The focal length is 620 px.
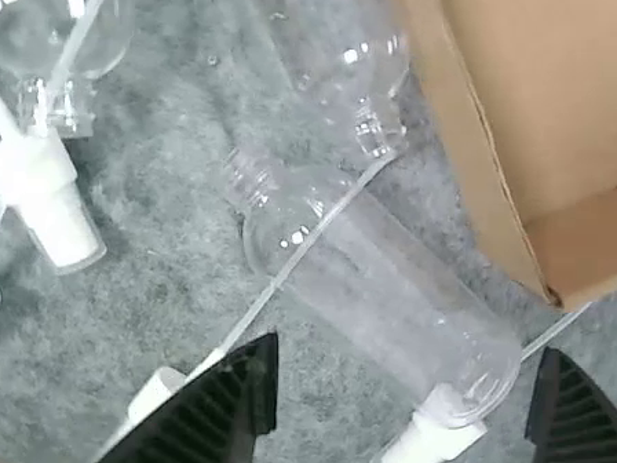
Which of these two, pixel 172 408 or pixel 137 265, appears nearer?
pixel 172 408

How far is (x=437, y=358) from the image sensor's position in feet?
0.762

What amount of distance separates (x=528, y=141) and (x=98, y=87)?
0.143 m

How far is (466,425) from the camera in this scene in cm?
22.5

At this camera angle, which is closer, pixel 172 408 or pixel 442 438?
pixel 172 408

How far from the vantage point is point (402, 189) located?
217mm

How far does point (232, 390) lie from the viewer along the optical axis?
11.6 cm

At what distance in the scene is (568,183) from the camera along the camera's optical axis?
223 millimetres

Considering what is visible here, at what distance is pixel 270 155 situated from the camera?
210 mm

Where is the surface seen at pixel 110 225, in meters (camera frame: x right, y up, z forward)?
(-0.065, 0.002, 0.210)

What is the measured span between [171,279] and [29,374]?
0.058 meters

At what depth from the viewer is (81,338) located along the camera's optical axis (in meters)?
0.216

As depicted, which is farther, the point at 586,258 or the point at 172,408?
the point at 586,258

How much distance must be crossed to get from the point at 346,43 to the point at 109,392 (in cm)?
14.5

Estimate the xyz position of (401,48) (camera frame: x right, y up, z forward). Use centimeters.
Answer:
(3.0, 5.9, 20.5)

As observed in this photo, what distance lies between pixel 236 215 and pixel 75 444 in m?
0.102

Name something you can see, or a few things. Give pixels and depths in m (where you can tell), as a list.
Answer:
- uncapped clear bottle (361, 273)
- box (581, 80): 0.214 m

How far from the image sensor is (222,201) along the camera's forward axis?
0.212m
